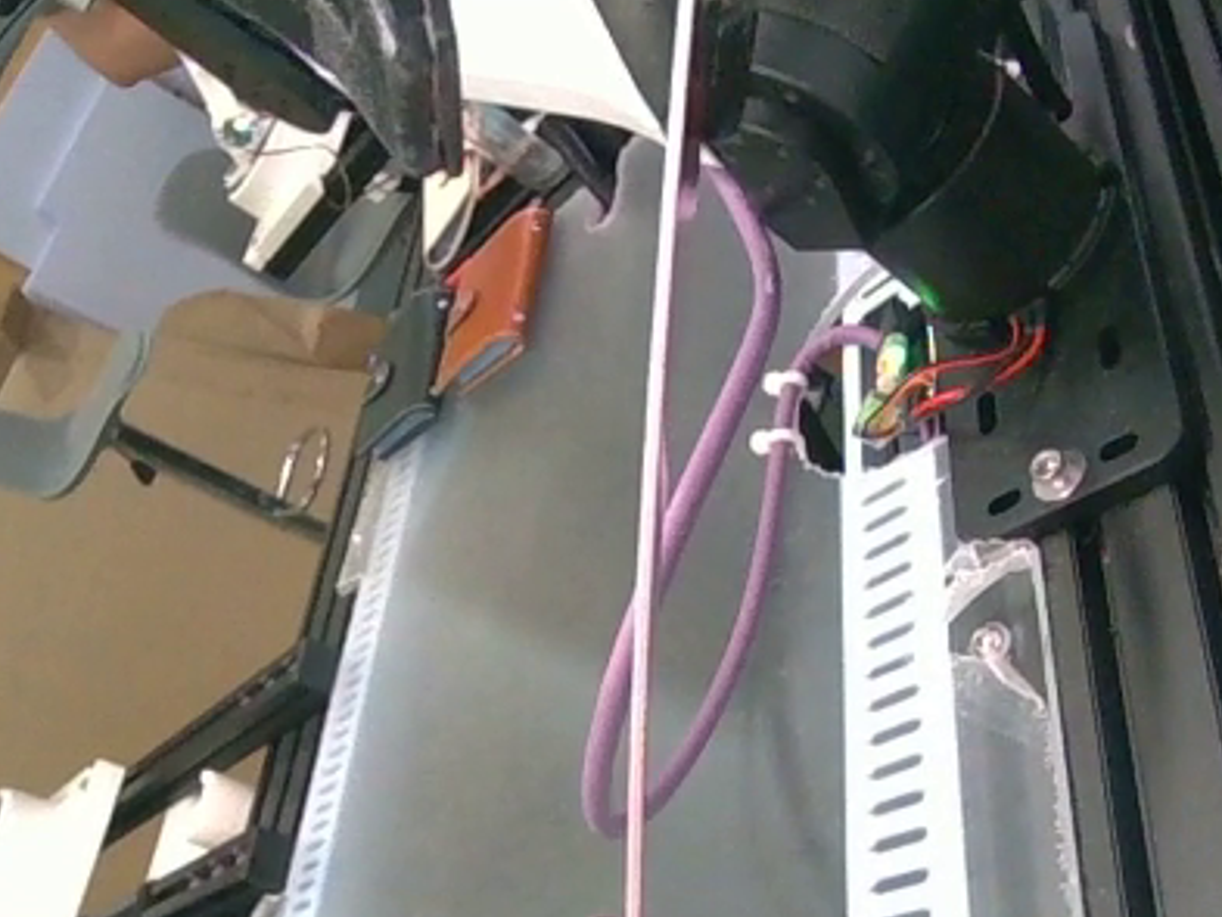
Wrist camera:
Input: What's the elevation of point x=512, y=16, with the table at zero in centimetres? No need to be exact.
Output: 17
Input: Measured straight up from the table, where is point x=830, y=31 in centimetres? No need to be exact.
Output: 13
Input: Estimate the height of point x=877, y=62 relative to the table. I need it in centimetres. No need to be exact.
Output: 12
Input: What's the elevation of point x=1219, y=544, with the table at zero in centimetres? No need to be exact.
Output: 0
